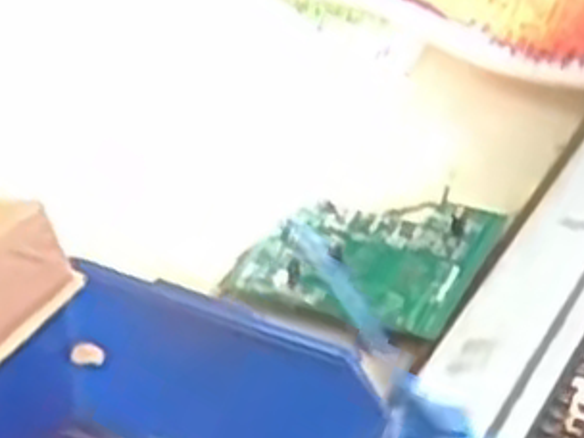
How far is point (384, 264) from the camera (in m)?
0.56
